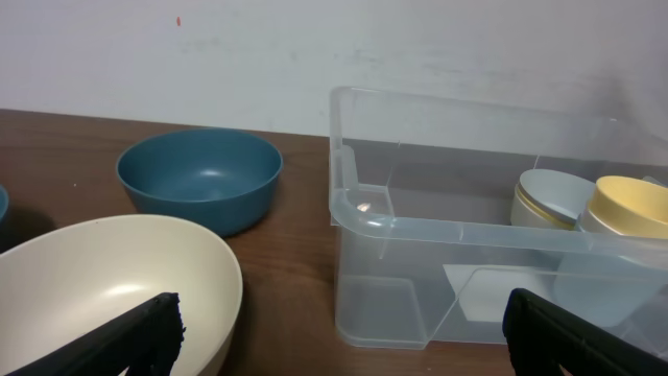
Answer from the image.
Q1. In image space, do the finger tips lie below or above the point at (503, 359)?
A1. above

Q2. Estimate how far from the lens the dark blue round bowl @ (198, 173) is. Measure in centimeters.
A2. 43.6

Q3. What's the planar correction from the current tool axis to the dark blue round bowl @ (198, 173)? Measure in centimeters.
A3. left by 17.8, down by 10.3

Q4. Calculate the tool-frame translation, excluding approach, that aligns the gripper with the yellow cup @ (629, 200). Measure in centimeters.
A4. right by 23.4, down by 5.4

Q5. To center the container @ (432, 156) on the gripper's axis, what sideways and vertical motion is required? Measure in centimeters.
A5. right by 12.9, down by 9.0

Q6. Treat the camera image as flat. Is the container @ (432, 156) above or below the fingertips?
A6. above

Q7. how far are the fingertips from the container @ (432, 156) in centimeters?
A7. 39.2

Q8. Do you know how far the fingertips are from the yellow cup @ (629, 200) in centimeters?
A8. 29.2

